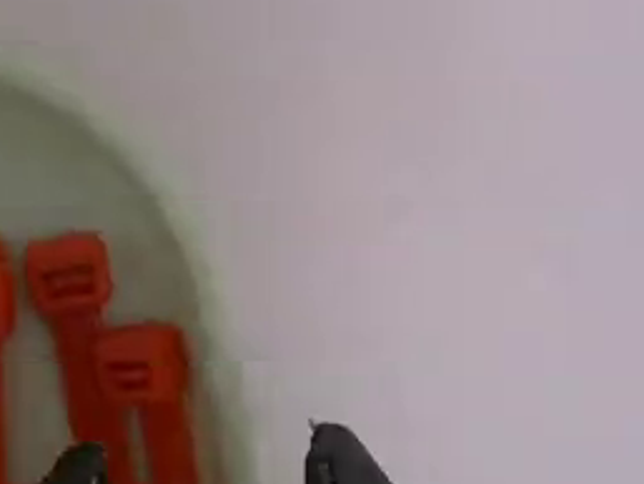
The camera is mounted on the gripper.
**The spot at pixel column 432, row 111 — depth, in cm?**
12.8

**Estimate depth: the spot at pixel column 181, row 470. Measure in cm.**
11.2

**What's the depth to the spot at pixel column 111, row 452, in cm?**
11.1

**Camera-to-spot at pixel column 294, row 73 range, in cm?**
12.3

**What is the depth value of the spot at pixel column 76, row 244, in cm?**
10.9

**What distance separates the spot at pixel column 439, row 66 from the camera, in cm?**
12.8

